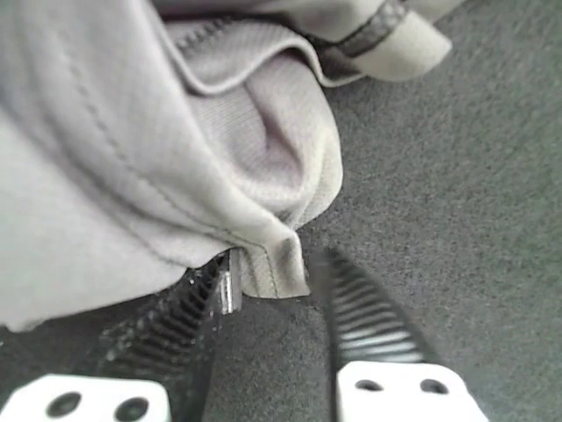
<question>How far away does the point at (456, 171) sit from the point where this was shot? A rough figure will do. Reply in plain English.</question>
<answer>Depth: 12 centimeters.</answer>
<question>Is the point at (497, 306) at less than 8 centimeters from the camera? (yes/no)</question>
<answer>no</answer>
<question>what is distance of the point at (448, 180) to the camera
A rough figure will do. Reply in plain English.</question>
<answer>About 12 centimeters from the camera.</answer>
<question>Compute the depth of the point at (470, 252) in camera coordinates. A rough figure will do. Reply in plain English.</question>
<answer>About 12 centimeters from the camera.</answer>
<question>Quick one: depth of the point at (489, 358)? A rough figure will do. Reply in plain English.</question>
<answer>The camera is 13 centimeters from the point at (489, 358).</answer>
